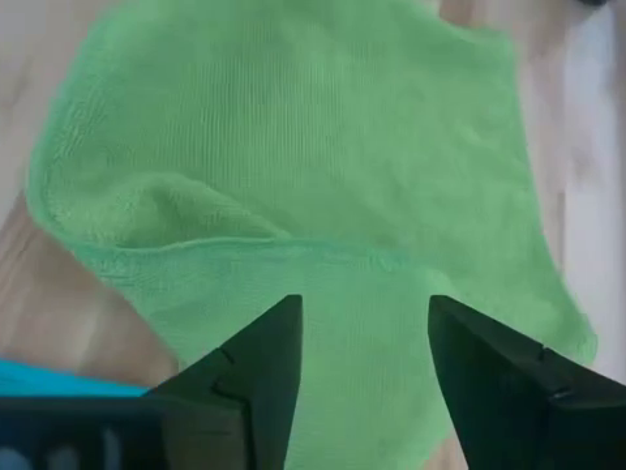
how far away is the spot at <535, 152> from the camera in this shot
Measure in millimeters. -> 300
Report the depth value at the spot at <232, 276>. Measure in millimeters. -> 190
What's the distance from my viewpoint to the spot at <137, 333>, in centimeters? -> 17.1
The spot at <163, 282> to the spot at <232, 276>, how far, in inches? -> 1.2
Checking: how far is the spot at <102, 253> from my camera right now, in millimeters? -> 171
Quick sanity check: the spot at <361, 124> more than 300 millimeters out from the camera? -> no
